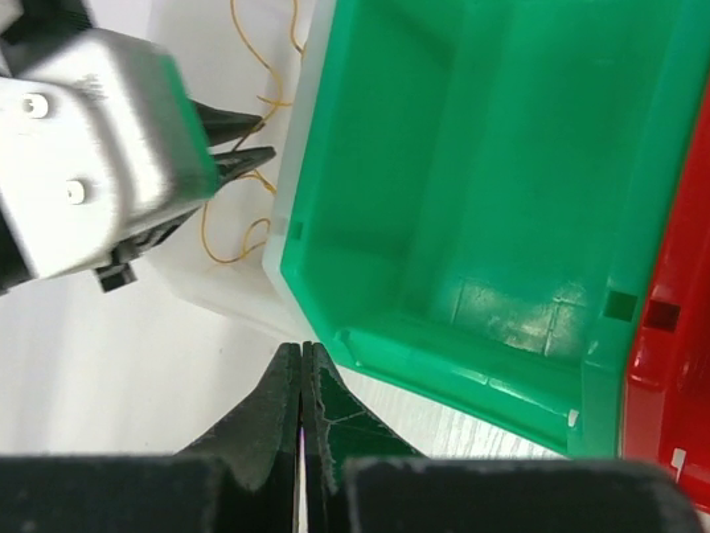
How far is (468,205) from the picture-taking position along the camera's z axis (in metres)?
0.257

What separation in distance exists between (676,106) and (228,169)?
16.3 centimetres

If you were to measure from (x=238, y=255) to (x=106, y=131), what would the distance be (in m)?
0.217

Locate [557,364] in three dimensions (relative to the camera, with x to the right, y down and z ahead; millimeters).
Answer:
(79, 39, 230)

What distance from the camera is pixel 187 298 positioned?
317mm

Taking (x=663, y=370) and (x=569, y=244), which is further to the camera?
(x=569, y=244)

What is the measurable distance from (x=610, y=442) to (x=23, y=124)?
0.180 meters

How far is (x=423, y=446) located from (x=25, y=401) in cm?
40.2

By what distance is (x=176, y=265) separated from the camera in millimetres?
309

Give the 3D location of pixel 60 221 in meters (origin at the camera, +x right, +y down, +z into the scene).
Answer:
(-0.067, -0.010, 0.125)

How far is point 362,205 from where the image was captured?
231mm

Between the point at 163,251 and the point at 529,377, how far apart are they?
0.655 feet

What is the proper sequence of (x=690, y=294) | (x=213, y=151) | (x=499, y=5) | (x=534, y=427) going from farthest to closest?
(x=213, y=151) → (x=499, y=5) → (x=534, y=427) → (x=690, y=294)

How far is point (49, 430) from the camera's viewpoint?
462mm

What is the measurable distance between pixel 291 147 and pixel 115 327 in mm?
267

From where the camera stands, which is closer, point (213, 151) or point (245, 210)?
point (213, 151)

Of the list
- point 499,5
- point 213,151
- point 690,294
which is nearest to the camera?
point 690,294

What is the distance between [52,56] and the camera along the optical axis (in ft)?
0.378

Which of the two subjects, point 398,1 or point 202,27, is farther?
point 202,27

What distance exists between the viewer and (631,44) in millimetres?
225

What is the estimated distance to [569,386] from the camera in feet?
0.658

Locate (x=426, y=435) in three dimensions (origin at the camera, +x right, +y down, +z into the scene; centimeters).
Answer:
(3.2, 7.8, 26.3)

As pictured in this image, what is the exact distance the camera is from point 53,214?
12.5cm
